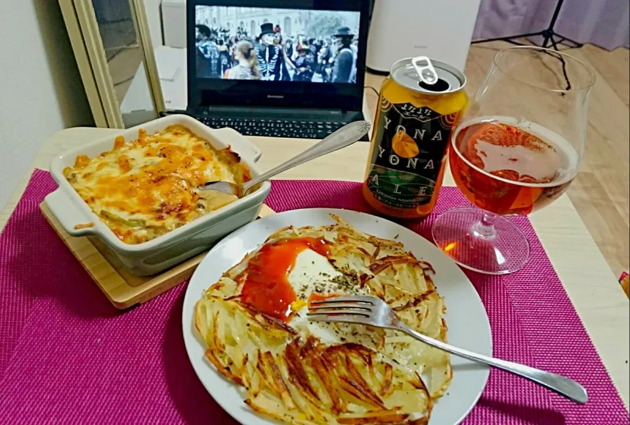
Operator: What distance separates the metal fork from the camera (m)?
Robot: 0.491
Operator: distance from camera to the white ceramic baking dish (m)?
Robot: 0.515
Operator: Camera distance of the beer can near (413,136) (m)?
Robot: 0.565
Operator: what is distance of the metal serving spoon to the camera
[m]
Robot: 0.597
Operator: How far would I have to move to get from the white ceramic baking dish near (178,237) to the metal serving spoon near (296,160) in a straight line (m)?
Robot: 0.128
